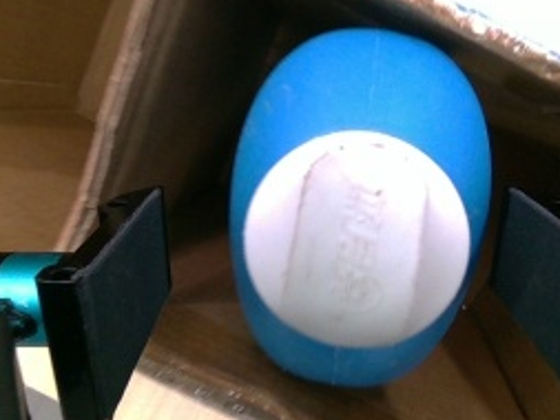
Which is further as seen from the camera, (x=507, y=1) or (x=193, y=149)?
(x=507, y=1)

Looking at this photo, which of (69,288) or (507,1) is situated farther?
(507,1)

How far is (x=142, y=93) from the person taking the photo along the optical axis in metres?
0.11

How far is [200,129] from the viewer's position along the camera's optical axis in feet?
0.56

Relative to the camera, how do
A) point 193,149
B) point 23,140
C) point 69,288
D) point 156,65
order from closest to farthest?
point 69,288, point 156,65, point 193,149, point 23,140

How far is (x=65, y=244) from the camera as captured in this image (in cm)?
9.7

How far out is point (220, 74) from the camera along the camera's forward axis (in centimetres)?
16.8

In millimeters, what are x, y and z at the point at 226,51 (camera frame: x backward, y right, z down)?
(-162, -18, -54)

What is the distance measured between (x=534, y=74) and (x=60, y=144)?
0.19m

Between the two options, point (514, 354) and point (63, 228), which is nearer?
point (63, 228)

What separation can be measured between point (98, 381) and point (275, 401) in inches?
2.14

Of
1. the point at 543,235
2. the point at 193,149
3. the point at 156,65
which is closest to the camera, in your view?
the point at 543,235

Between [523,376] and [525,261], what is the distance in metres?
0.11

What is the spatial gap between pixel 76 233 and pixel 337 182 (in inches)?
2.22

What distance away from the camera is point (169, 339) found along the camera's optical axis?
0.11 m

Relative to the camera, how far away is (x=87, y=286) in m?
0.07

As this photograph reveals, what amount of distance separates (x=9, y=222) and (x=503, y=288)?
5.16 inches

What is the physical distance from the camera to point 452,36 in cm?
9.2

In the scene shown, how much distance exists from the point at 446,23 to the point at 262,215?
5.0cm

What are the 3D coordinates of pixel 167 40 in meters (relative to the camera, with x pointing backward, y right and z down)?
(-0.110, -0.026, -0.039)

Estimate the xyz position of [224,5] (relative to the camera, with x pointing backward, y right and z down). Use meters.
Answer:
(-0.141, -0.016, -0.060)

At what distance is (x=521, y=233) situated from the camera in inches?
3.74

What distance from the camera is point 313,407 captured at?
0.393 ft
